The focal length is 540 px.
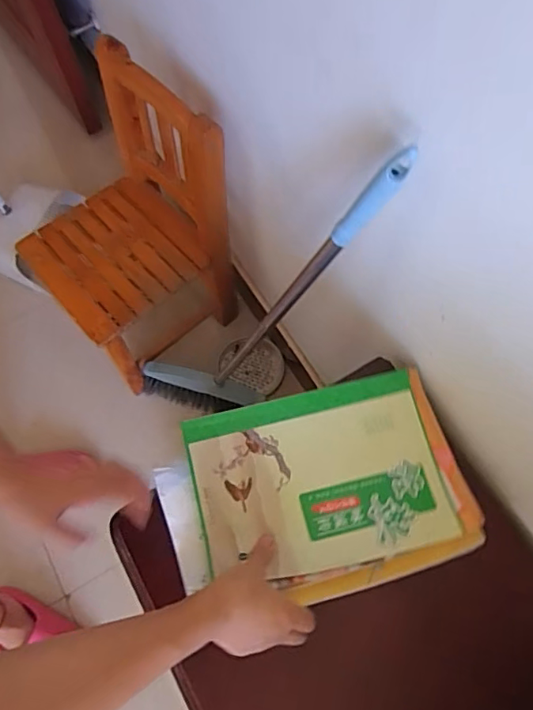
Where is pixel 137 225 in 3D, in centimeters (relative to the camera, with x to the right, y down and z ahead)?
(-24.0, -24.1, 100.2)

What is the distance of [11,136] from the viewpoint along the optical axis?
2.041m

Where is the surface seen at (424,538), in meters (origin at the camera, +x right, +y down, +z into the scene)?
(0.161, 0.188, 0.549)

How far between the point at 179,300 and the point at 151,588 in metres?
0.723

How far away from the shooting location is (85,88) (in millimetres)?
1365

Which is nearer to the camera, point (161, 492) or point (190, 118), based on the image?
point (161, 492)

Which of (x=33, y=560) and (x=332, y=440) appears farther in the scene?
(x=33, y=560)

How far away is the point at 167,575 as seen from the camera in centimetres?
56.8

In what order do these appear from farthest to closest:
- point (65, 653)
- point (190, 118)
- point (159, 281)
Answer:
point (159, 281)
point (190, 118)
point (65, 653)

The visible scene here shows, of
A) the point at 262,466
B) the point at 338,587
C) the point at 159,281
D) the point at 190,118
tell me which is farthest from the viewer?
the point at 159,281

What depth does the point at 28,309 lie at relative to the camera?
1269mm

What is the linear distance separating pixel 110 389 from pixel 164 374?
1.021 feet

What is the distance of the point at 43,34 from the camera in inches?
51.35

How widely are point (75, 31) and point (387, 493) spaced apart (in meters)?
1.313

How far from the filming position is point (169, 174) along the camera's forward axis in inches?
37.28

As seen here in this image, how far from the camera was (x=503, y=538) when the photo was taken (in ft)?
2.034

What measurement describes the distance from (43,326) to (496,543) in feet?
3.507

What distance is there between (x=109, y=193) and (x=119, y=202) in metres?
0.027

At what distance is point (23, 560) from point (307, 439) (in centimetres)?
69.0

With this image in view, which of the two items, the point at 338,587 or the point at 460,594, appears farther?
the point at 460,594

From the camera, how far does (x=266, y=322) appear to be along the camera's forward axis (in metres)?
0.721

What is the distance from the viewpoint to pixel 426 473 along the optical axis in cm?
58.3

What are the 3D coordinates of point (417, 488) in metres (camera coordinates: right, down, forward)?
(0.163, 0.144, 0.578)
